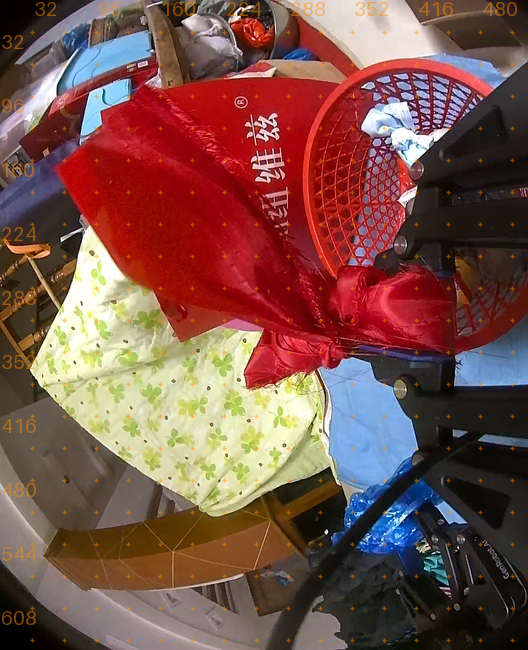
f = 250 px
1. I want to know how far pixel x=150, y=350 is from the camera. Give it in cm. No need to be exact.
78
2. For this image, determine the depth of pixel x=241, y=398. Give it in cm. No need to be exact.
107
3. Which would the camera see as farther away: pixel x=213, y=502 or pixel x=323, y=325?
pixel x=213, y=502
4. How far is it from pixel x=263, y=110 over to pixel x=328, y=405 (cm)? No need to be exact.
89
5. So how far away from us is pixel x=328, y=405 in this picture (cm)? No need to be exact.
88
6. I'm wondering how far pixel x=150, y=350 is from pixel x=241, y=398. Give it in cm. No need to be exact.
47
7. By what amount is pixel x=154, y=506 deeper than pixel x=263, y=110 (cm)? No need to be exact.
239
